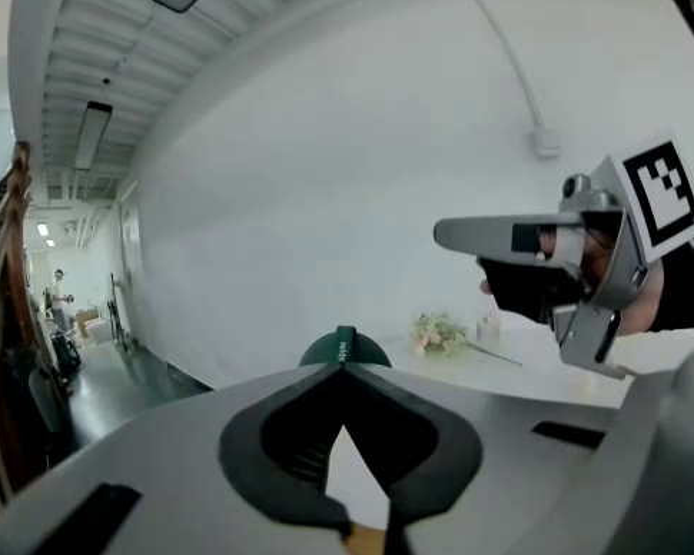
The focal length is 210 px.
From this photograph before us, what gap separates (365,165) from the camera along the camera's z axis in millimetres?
697

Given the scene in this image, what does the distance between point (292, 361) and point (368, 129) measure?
1.061 m

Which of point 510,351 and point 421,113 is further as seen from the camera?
point 421,113

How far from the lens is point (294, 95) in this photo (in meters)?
0.745

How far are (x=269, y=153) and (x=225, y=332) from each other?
1060mm

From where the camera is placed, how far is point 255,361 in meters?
1.141

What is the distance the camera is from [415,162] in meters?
0.630

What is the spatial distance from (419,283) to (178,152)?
1.814 meters

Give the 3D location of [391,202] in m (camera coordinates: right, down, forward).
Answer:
(0.151, -0.251, 0.690)

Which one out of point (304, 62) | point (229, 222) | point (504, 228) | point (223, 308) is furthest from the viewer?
point (223, 308)

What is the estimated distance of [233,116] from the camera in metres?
0.903

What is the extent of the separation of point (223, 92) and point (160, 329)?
2.168 metres

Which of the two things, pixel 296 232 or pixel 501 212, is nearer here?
pixel 501 212

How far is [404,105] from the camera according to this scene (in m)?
0.595

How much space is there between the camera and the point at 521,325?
1.950ft

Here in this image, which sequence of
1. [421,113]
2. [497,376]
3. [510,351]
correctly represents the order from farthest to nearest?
[421,113] → [510,351] → [497,376]

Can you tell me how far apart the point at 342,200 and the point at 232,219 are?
25.17 inches

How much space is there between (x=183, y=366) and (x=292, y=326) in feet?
5.033

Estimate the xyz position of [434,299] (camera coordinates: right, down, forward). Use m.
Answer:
(0.291, 0.077, 0.698)

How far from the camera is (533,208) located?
20.35 inches

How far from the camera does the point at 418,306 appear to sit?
72.3cm

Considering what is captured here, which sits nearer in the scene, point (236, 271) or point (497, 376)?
point (497, 376)

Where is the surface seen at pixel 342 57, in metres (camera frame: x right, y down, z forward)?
(-0.008, -0.893, 0.627)
